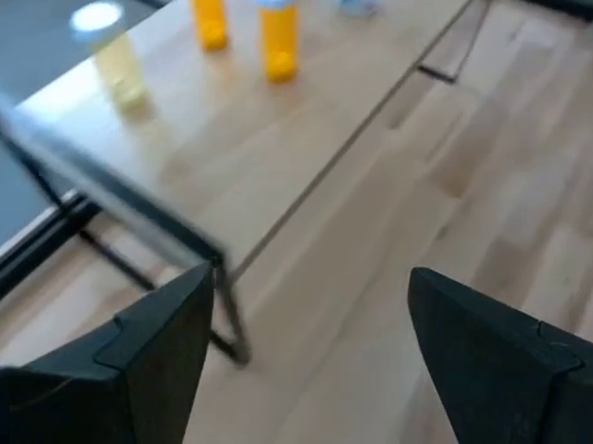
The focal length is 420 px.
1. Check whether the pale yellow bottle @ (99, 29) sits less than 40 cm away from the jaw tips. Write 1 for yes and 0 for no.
1
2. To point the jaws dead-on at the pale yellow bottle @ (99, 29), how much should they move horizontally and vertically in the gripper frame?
Go 10.6 cm left and 7.2 cm up.
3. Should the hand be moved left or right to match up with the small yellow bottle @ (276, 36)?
I'd say left.
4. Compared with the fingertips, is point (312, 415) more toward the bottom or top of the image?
Point (312, 415) is closer to the bottom edge than the fingertips.
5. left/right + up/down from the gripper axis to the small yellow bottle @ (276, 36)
Go 1.4 cm left and 7.0 cm up.
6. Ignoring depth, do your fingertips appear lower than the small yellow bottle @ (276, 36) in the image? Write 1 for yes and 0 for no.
1.
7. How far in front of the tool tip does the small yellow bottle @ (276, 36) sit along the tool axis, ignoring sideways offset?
18.2 cm forward.
